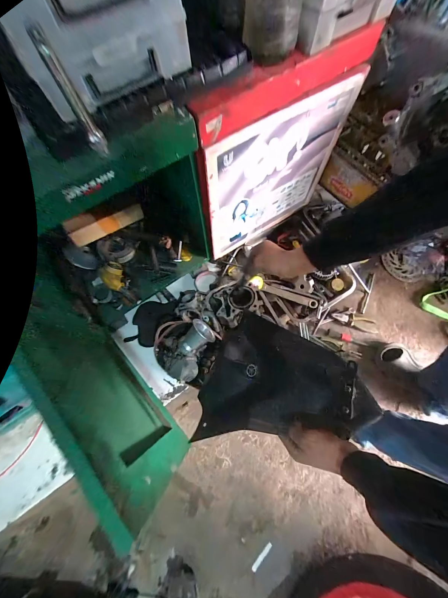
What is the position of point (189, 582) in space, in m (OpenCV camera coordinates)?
(-0.091, 0.758, 0.650)

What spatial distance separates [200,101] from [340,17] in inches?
9.82

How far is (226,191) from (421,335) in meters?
0.869

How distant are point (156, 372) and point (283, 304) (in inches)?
17.73

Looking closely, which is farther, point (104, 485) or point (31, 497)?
point (31, 497)

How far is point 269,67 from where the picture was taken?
35.5 cm

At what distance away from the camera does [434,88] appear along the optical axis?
44.3cm

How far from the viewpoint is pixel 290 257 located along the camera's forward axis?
1.445 ft

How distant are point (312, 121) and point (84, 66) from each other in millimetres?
425

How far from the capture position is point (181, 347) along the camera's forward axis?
59.2 centimetres

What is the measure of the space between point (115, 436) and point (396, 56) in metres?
1.011

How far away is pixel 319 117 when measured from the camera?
501mm

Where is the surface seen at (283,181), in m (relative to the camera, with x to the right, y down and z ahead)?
(0.157, -0.309, 0.624)

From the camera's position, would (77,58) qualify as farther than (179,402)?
No

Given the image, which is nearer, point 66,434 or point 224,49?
point 66,434

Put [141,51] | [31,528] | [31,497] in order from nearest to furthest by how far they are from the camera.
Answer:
[141,51] < [31,497] < [31,528]

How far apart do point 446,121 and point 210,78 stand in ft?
1.604

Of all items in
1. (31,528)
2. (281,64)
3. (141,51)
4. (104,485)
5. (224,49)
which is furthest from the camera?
(31,528)

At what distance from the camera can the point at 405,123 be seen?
0.501 meters

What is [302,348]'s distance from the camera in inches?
19.53

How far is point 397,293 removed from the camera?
929 mm

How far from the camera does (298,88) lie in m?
0.408

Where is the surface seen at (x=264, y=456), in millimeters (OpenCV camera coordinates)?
(130, 500, 768)
